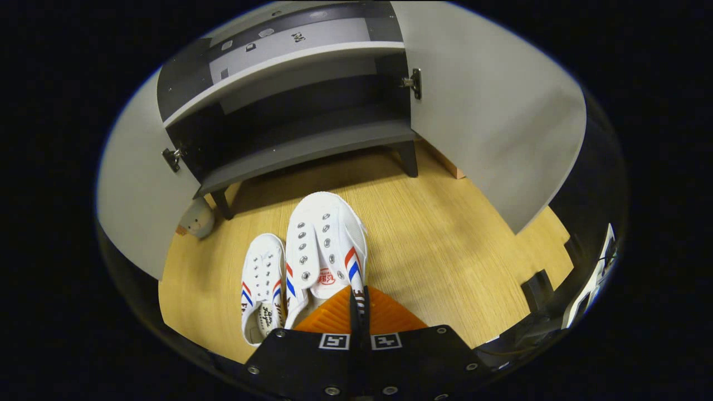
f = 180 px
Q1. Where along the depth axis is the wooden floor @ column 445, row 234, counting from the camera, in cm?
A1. 28.2cm

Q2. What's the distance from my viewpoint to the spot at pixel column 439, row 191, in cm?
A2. 34.9cm

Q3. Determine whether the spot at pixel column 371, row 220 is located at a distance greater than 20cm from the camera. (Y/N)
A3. Y

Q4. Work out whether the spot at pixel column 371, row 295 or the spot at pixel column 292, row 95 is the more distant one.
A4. the spot at pixel column 292, row 95

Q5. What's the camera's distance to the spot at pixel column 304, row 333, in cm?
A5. 6.5cm

